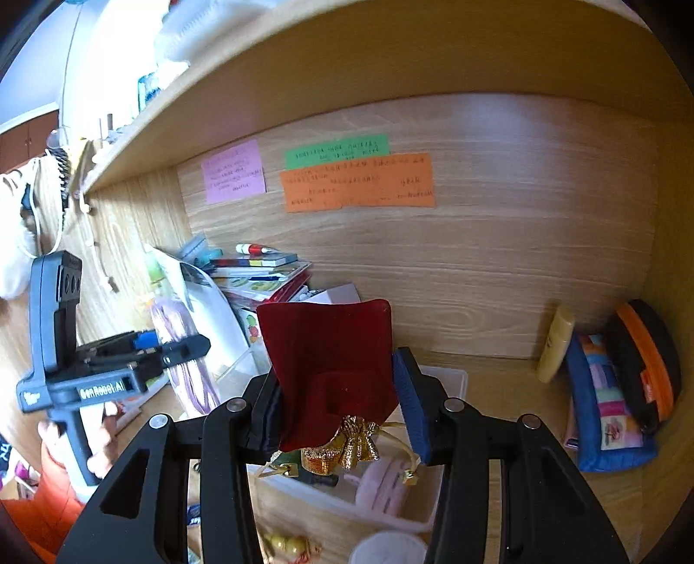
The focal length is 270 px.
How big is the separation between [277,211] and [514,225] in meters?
0.323

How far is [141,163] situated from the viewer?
254 millimetres

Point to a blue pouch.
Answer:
(607, 399)

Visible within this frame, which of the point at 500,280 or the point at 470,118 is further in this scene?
the point at 500,280

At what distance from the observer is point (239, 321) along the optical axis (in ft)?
1.180

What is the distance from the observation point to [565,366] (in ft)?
0.772

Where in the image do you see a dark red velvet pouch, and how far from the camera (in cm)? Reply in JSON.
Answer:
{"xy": [330, 347], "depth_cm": 10.8}

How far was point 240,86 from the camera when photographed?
131 millimetres

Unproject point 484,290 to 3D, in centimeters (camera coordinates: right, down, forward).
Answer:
(17.8, 0.2, 30.7)

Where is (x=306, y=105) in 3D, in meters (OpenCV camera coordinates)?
(-0.038, -0.190, 0.229)

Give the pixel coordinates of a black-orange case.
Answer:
(646, 365)

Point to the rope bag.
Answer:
[195,383]

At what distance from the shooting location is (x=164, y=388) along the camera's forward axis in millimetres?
363

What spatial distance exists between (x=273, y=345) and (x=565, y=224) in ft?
1.052

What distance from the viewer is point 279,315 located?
0.341 ft

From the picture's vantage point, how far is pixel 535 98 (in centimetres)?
17.2

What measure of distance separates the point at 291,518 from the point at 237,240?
0.428 metres

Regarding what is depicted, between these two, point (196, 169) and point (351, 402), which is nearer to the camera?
point (351, 402)

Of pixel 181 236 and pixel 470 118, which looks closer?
pixel 470 118

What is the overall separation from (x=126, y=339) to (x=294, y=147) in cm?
30.4

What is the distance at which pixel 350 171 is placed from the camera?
0.309 m
